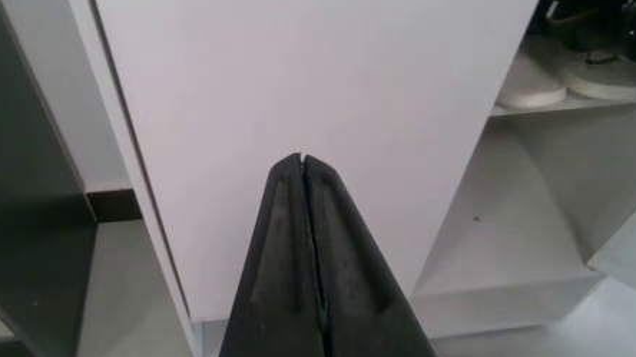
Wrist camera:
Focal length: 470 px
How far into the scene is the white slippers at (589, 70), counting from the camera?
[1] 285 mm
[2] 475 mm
2
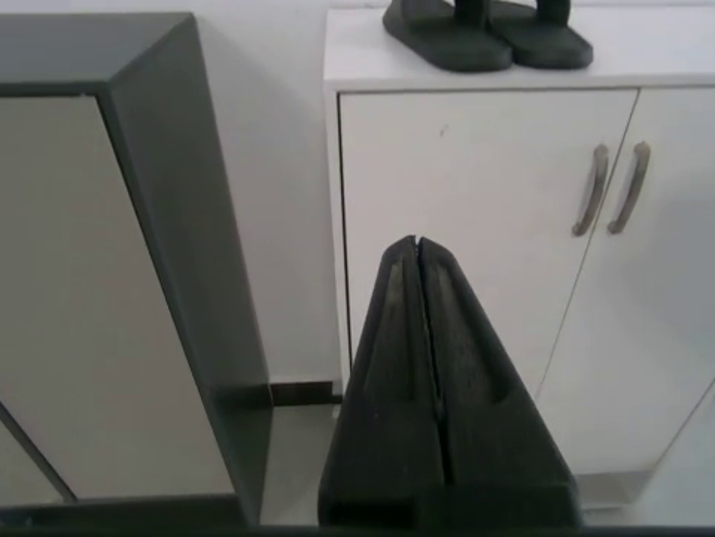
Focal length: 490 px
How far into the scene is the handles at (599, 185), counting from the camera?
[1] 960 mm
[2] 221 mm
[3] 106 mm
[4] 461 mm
4
